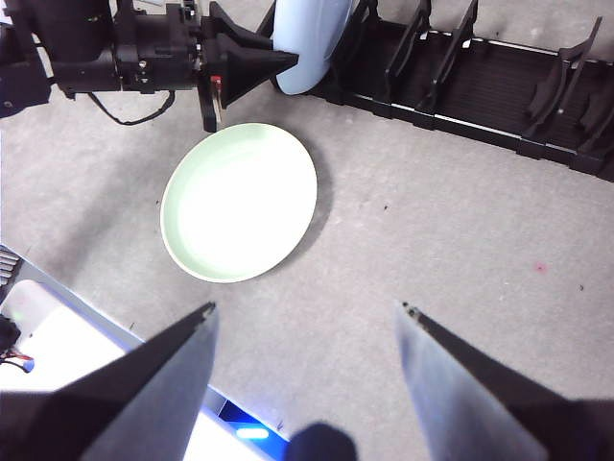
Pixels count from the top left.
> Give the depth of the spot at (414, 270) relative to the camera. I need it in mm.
437 mm.
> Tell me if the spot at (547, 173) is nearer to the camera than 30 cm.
No.
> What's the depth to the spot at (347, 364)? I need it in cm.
42.8 cm.
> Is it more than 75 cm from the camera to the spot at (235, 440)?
No.
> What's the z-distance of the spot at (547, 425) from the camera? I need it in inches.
2.6 in.
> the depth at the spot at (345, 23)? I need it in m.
0.456 m.
